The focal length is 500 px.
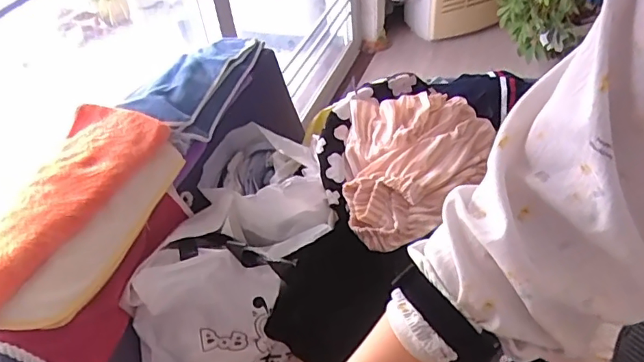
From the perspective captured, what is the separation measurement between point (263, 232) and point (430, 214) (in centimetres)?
27.4

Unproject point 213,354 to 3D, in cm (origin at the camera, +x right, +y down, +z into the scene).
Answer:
(-16.2, 25.9, 75.9)

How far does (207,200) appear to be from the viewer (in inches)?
34.05

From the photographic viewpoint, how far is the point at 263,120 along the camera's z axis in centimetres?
97.6

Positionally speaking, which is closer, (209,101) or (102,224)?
(102,224)

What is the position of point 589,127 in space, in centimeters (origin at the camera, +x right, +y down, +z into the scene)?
(14.6, -2.9, 27.5)

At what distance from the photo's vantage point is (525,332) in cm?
32.6

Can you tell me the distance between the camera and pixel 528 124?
340 millimetres

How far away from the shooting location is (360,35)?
2149 millimetres

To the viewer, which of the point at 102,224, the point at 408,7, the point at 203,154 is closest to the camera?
the point at 102,224

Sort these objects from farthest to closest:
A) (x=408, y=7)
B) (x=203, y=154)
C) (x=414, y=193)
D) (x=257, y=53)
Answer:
(x=408, y=7) > (x=257, y=53) > (x=203, y=154) > (x=414, y=193)

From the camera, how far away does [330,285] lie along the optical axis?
30.83 inches

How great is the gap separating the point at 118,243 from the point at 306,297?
0.934ft

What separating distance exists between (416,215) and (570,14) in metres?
1.40

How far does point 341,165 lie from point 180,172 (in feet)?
0.87

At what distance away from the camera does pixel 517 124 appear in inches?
13.33

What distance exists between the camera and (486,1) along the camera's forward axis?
213.5 centimetres

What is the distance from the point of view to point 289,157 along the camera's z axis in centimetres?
91.5

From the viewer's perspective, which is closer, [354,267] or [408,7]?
[354,267]

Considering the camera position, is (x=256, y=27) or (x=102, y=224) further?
(x=256, y=27)

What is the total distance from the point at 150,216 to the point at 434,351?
0.56m

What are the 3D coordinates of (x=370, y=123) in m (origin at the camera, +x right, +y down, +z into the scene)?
(0.083, -0.098, 0.861)

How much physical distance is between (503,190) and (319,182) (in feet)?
1.78
